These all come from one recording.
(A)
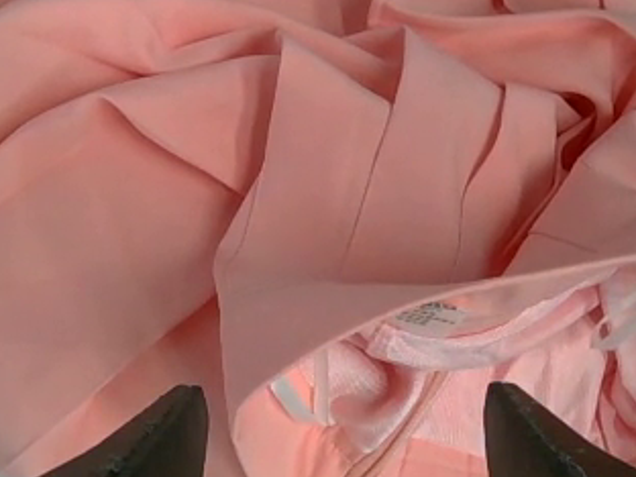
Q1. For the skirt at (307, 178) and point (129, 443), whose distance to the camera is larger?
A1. The skirt at (307, 178).

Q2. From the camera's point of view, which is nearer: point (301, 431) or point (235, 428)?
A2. Point (235, 428).

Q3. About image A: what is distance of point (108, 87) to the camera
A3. 0.317 meters.

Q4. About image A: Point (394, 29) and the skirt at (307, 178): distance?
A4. 0.086 meters.

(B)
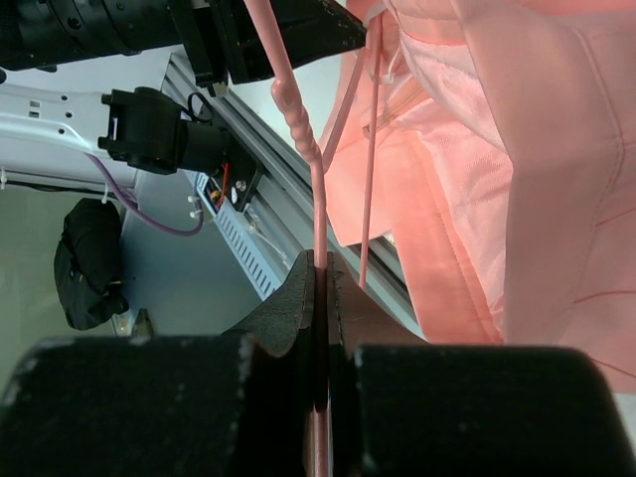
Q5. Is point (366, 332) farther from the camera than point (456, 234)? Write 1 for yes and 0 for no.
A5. 0

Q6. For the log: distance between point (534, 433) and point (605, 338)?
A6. 0.214 meters.

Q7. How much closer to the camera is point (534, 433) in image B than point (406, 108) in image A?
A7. 0.285 meters.

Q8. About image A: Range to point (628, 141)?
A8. 0.351 meters.

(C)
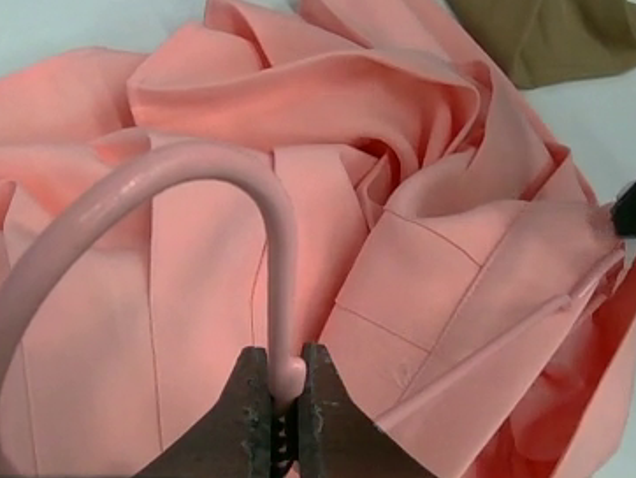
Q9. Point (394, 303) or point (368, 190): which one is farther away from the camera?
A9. Point (368, 190).

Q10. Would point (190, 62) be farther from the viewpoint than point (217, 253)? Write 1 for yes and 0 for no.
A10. 1

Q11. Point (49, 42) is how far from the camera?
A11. 0.370 meters.

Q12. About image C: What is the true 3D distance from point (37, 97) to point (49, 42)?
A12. 0.053 meters.

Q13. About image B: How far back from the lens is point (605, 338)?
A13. 0.205 meters.

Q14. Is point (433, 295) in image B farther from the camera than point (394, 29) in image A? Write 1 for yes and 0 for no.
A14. 0

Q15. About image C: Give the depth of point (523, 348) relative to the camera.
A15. 0.264 meters.

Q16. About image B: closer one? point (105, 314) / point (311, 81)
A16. Point (311, 81).

